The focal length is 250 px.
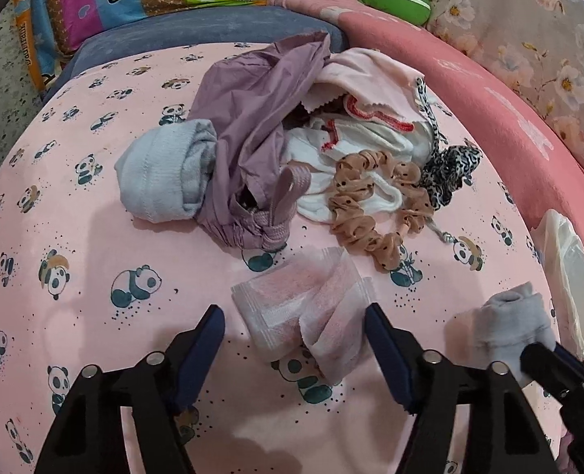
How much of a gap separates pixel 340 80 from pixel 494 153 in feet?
1.37

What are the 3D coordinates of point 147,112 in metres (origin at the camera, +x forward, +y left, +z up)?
(0.188, 0.136, 0.118)

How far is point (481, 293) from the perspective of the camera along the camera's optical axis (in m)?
0.15

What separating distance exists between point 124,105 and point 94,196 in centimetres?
12.8

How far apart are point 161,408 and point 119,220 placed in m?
0.13

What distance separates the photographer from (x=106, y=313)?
0.345 feet

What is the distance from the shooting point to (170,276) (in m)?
0.12

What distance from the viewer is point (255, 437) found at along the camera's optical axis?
8.9 centimetres

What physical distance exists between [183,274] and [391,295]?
0.387 ft

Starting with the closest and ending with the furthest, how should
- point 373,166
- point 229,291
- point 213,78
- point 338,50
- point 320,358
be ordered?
1. point 320,358
2. point 229,291
3. point 373,166
4. point 213,78
5. point 338,50

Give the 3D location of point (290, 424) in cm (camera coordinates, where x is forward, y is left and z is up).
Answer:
(9.5, 0.1, -8.8)

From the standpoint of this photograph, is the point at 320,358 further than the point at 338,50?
No

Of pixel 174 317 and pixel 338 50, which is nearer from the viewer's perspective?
pixel 174 317

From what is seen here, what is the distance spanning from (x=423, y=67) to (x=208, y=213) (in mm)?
548

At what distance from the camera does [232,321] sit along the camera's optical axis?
0.12 meters

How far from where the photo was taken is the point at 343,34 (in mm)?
528

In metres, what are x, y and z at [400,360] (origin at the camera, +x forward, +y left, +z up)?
(0.073, -0.037, -0.042)

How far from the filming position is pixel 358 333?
0.11 m

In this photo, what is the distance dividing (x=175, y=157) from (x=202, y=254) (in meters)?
0.06

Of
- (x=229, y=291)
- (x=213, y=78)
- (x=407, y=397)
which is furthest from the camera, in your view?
(x=213, y=78)

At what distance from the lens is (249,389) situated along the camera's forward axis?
10.2cm

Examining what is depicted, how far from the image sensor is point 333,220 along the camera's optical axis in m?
0.15

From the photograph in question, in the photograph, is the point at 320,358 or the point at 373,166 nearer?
the point at 320,358
